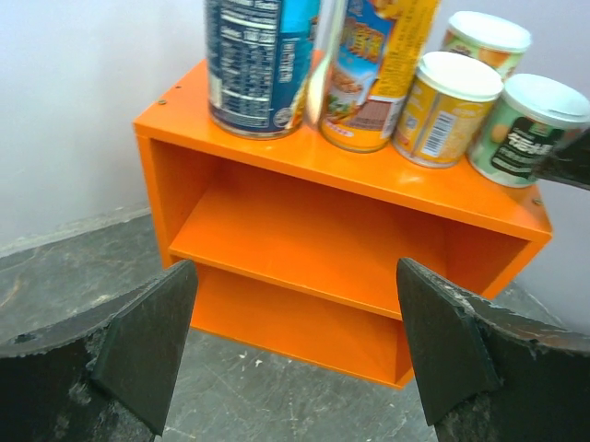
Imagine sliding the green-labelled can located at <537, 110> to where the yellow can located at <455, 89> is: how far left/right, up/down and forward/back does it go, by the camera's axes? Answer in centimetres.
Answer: left: 6.0 cm / up: 1.5 cm / back: 0.0 cm
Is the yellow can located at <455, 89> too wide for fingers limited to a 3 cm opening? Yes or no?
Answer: yes
